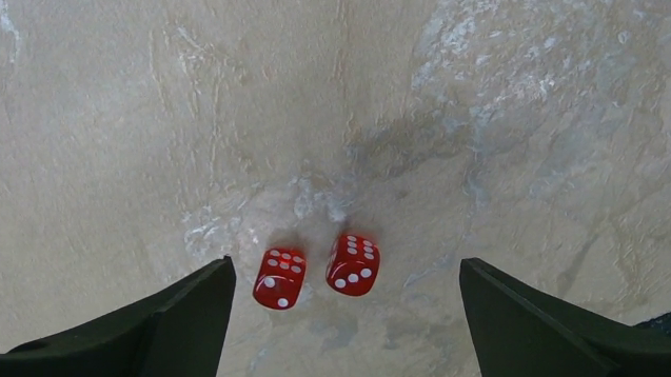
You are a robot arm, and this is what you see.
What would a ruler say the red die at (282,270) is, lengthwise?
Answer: I make the red die at (282,270) about 0.9 inches.
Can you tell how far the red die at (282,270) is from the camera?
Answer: It's roughly 6.9 inches from the lens.
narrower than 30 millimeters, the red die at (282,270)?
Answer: yes
